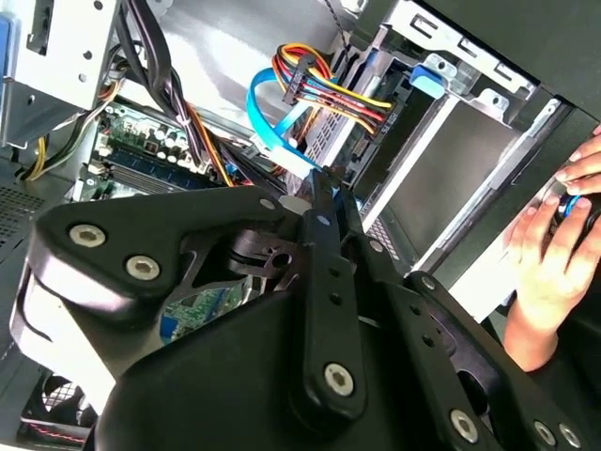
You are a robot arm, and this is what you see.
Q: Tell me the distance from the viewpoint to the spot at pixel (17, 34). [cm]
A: Estimated at 14.8 cm.
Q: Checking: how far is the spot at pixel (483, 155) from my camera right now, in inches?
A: The depth is 9.2 in.
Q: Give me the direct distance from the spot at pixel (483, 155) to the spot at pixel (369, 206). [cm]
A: Somewhere around 8.4 cm.
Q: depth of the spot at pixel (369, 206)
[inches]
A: Estimated at 8.6 in.
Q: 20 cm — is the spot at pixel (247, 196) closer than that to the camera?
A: Yes
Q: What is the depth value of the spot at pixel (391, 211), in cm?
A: That's 32.2 cm.
